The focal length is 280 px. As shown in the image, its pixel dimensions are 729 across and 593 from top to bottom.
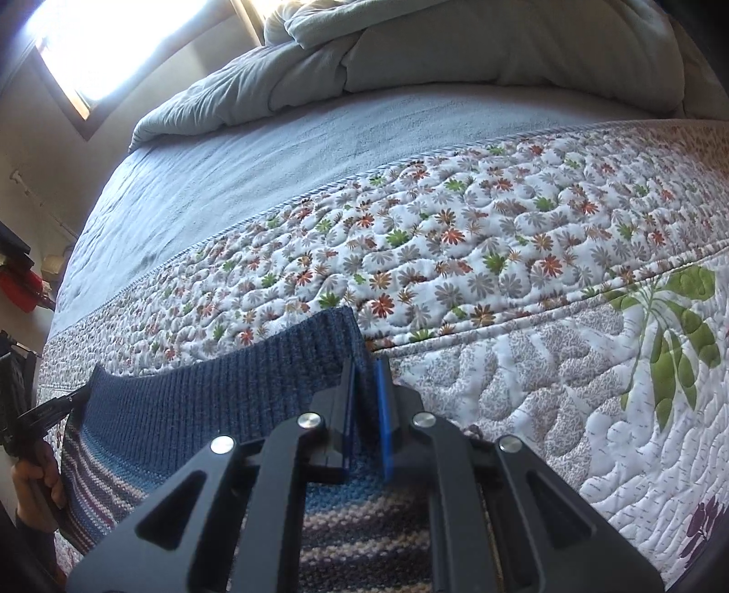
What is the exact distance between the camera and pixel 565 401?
102 mm

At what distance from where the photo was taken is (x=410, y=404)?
0.091 m

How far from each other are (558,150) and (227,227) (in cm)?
31.7

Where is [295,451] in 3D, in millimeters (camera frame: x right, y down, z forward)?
(-19, 41, 66)

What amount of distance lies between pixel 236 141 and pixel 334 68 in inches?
8.71

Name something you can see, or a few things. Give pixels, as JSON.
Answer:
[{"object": "bunched grey duvet", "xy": [456, 55]}, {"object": "bright window", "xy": [91, 46]}]

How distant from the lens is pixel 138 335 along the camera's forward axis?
24.0 cm

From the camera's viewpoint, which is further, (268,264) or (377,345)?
(268,264)

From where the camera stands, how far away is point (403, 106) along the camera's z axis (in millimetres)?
255

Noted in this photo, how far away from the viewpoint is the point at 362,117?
0.270 meters

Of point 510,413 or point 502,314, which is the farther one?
point 502,314

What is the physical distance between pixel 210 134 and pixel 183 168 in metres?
0.104

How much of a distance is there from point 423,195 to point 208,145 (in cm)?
51.4

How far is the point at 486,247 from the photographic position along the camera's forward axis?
147 mm

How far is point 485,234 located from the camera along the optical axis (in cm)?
15.1

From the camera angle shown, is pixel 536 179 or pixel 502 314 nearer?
pixel 502 314

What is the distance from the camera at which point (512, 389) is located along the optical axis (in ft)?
0.373

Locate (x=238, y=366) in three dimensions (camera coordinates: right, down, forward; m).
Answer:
(-0.084, 0.043, 0.165)
